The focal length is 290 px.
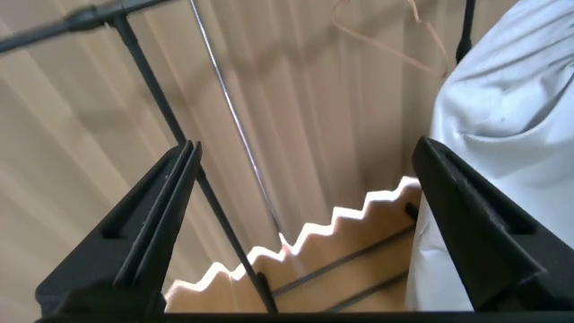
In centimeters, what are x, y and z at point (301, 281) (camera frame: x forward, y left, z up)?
(120.3, -8.9, -49.0)

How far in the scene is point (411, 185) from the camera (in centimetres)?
142.2

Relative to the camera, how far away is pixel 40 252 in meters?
0.965

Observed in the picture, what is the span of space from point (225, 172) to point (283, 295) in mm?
557

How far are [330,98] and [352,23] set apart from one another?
239mm

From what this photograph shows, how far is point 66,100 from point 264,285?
94.6 cm

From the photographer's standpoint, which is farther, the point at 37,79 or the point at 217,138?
the point at 217,138

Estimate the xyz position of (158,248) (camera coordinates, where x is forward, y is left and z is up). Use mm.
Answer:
(102, 42, -30)

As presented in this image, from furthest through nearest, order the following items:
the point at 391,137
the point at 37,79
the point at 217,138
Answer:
the point at 391,137 > the point at 217,138 > the point at 37,79

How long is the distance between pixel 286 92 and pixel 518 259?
34.64 inches

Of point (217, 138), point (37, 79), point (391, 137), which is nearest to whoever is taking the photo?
point (37, 79)

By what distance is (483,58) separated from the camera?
0.335 metres

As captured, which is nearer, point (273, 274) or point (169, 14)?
point (169, 14)

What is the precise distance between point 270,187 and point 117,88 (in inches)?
22.63

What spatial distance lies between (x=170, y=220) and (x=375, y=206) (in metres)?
1.394

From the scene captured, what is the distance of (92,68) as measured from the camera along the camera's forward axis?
720mm

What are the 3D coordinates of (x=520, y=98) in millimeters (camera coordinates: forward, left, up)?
(354, -296, 78)

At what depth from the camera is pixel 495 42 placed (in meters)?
0.319

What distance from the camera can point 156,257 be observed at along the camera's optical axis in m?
0.102

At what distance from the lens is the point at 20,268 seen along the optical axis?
3.195 ft

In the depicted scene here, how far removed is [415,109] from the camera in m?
1.163

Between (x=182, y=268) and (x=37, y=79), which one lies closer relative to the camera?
(x=37, y=79)

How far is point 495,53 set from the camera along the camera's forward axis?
33.4cm
